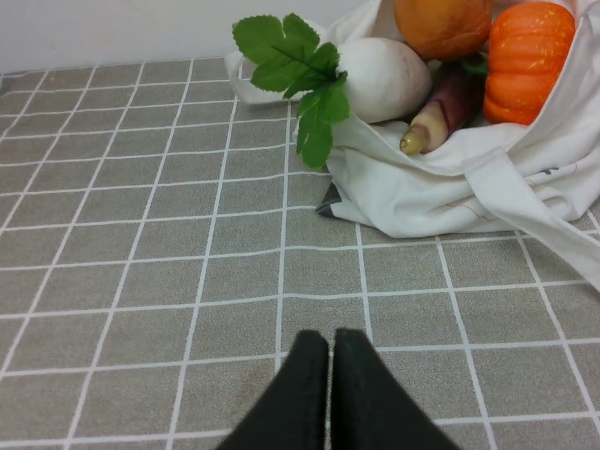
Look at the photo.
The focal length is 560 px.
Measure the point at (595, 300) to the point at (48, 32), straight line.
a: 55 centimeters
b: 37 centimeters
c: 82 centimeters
a
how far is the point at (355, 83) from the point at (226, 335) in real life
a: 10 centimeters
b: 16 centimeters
b
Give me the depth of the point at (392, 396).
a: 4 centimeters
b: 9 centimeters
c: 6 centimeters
b
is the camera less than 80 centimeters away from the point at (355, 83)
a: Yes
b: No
a
